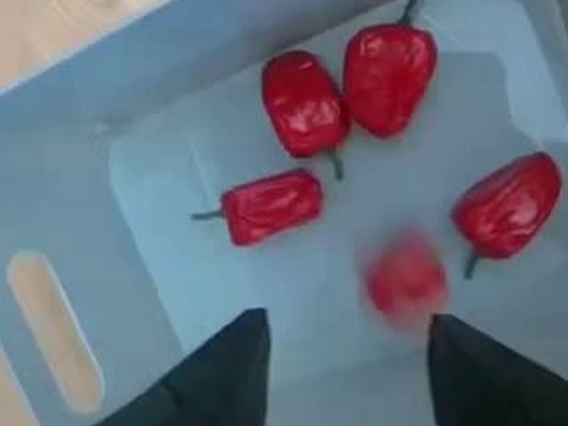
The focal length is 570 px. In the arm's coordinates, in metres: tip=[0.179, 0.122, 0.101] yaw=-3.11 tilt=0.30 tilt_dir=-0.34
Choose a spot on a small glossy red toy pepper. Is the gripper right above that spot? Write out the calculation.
Small glossy red toy pepper: pixel (393, 49)
Spot straight below the gripper: (413, 214)
Error right in the picture ≈ -0.008 m
Error up in the picture ≈ 0.058 m
Picture right, in the arm's axes = (cos(yaw), sin(yaw)) = (cos(-3.11), sin(-3.11)) = (-1.000, -0.032)
Picture up, in the arm's axes = (-sin(yaw), cos(yaw)) = (0.032, -1.000)
Move = error right × picture right + error up × picture up = -0.008 × (-1.000, -0.032) + 0.058 × (0.032, -1.000) = (0.010, -0.058) m
Goal = tip + move = (0.179, 0.122) + (0.010, -0.058) = (0.189, 0.064) m
Length of the move = √(0.010² + (-0.058)²) = 0.059 m
Lined up (within 0.02 m)? 0.059 ≥ 0.02, so no
